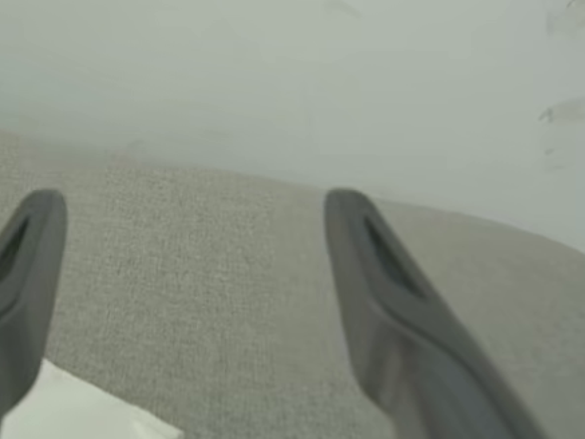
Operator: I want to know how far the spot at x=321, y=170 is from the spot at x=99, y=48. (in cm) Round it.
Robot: ~22 cm.
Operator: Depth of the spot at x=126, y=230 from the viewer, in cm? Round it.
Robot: ~31 cm.
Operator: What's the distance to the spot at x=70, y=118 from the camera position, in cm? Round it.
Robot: ~55 cm.
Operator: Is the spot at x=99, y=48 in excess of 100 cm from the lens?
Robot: No.
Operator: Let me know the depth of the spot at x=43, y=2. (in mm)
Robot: ~491 mm.
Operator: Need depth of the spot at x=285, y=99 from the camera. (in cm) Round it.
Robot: ~55 cm.
